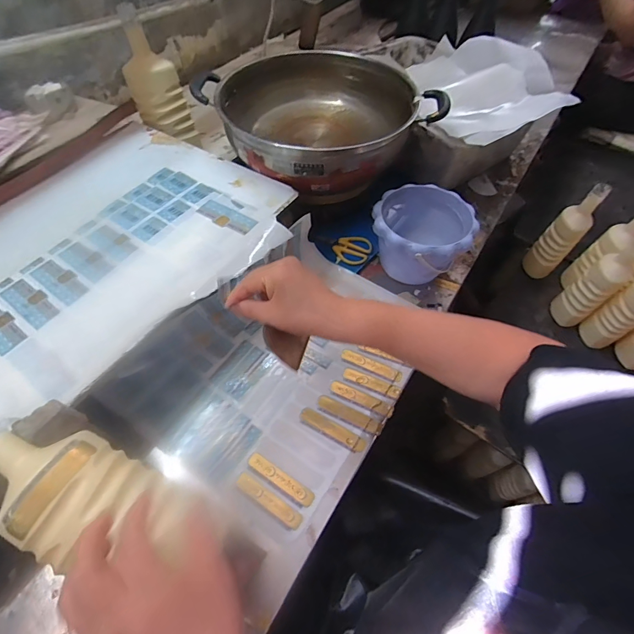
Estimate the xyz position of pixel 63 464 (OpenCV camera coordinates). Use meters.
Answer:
(-0.223, 0.130, 0.314)

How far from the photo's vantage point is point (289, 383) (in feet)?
1.733

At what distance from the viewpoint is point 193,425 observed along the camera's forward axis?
48.7 centimetres

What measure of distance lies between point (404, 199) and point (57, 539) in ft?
1.973

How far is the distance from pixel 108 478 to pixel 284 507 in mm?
206

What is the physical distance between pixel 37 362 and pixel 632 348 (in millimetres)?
1125

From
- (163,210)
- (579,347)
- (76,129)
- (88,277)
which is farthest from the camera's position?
(579,347)

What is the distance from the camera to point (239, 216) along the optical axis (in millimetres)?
541

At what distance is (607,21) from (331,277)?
1.789m

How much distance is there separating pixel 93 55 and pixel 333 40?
764 mm

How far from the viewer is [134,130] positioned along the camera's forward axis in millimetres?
687

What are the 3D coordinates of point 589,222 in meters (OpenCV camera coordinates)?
(0.629, -0.218, 0.869)

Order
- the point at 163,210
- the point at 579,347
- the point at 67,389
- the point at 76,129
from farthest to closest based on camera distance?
the point at 579,347 > the point at 76,129 > the point at 163,210 > the point at 67,389

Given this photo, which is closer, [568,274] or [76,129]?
[76,129]

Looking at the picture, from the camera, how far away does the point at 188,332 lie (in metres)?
0.542

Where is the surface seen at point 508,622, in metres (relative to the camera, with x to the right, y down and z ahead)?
(0.115, 0.184, 0.220)

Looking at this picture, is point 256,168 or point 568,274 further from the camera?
point 568,274

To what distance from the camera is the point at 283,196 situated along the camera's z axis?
0.561 m

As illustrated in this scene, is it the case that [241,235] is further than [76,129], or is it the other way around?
[76,129]

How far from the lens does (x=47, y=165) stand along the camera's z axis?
24.69 inches

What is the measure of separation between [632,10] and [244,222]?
1779mm

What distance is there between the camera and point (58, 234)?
1.737ft

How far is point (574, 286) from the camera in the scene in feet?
2.859
